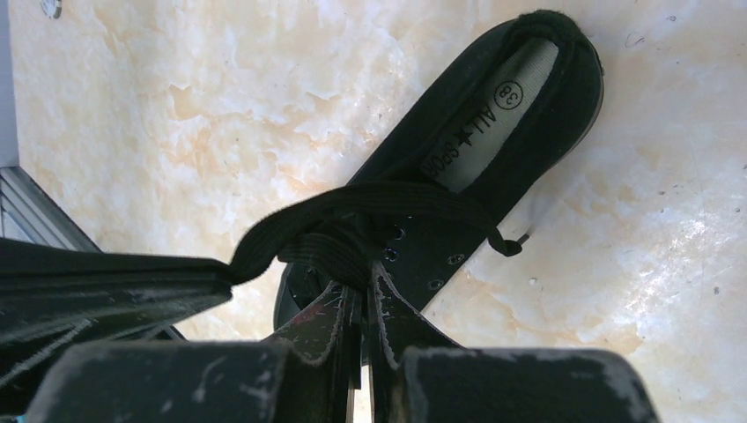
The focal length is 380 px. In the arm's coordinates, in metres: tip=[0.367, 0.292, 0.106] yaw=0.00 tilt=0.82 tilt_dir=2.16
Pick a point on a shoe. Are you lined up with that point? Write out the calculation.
Shoe: at (504, 114)
Where the gripper would land if lowered vertically: (408, 240)
Offset right in the picture ≈ 0.038 m
Offset up in the picture ≈ 0.060 m
Picture right, in the arm's axes = (cos(yaw), sin(yaw)) = (cos(0.00), sin(0.00)) = (1.000, 0.000)
Picture up, in the arm's axes = (-sin(yaw), cos(yaw)) = (0.000, 1.000)
Move = offset right × picture right + offset up × picture up = 0.038 × (1.000, 0.000) + 0.060 × (0.000, 1.000) = (0.038, 0.060) m
Target = tip + move = (0.367, 0.292) + (0.038, 0.060) = (0.405, 0.352) m
Distance to move = √(0.038² + 0.060²) = 0.071 m
Lined up (within 0.02 m)? 0.071 ≥ 0.02, so no
